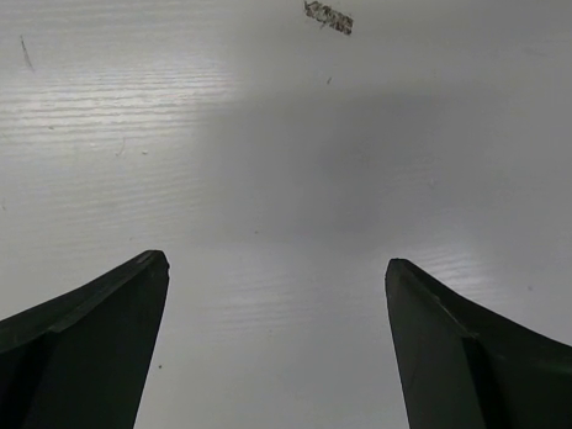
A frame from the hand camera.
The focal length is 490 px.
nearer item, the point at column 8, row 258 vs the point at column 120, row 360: The point at column 120, row 360
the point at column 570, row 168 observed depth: 317 millimeters
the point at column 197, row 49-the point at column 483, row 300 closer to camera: The point at column 197, row 49
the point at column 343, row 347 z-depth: 339 millimeters
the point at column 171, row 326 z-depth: 326 millimeters
